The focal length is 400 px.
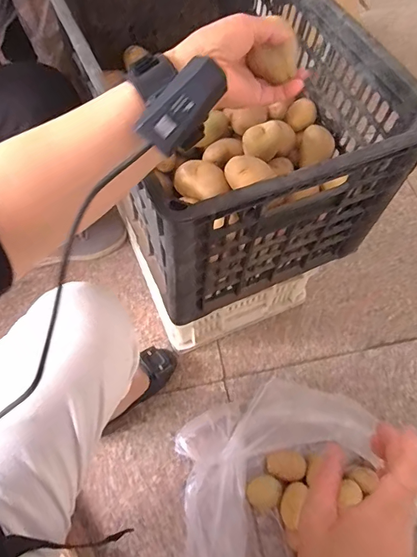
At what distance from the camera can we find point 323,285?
948 mm

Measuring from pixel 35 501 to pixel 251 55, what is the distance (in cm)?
49.5

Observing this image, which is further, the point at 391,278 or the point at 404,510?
the point at 391,278

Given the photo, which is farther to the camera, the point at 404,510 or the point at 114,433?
the point at 114,433

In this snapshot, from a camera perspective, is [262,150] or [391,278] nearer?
[262,150]

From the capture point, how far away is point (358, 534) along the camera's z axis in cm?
28.3

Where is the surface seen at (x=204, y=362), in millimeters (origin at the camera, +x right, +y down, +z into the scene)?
(-8, 173, 863)

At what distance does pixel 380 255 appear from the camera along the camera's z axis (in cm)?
99.5

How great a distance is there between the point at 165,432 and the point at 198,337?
0.631 ft

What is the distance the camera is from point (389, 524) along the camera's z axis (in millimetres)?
274

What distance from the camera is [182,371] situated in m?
0.85

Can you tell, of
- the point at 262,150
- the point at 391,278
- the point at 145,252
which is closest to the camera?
the point at 262,150

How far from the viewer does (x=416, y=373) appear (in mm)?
875

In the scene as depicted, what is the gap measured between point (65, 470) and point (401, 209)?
97.9 centimetres

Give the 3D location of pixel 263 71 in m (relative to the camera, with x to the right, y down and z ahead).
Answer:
(0.054, -0.204, 0.385)

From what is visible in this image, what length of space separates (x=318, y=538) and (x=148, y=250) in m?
0.47

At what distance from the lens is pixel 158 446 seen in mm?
799

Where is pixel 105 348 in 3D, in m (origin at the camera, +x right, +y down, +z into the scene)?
(-0.106, 0.072, 0.424)

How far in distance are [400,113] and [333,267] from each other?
521mm

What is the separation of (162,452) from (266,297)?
357 mm

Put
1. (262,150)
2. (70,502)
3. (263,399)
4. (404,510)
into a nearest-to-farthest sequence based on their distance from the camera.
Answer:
(404,510)
(70,502)
(262,150)
(263,399)

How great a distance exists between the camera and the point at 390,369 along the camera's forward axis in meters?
0.87

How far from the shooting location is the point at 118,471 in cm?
78.0
